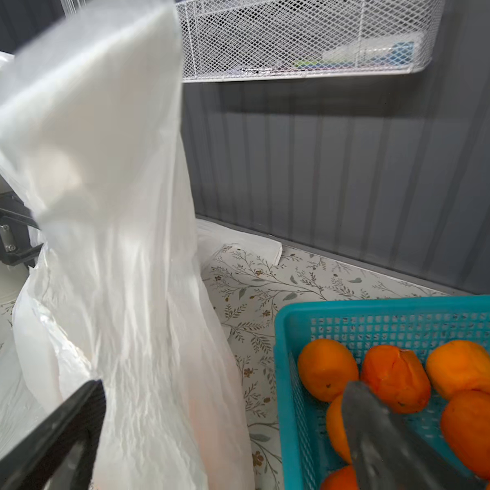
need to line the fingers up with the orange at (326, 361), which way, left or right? right
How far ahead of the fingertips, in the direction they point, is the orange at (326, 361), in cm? 19 centimeters
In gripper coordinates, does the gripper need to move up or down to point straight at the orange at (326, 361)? down
